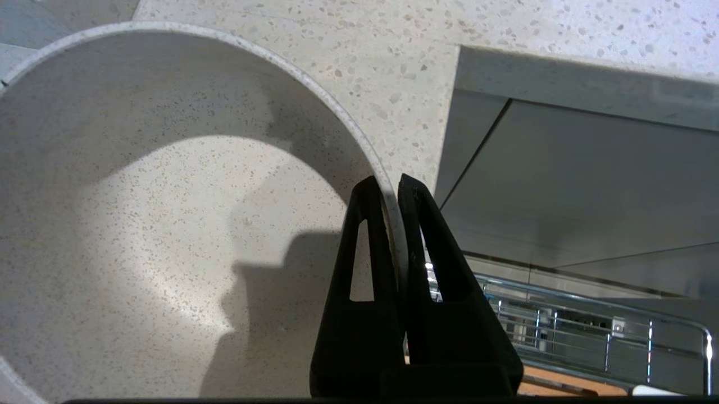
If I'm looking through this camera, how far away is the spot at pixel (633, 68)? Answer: Close to 0.162 m.
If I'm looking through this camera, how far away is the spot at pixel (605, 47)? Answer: Close to 0.164 m.
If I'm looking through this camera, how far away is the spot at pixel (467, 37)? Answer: Close to 0.168 m.
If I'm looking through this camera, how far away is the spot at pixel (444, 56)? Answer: Close to 0.167 m.
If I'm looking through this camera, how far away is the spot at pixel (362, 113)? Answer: Close to 0.165 m.
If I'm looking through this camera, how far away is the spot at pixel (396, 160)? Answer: Close to 0.158 m.
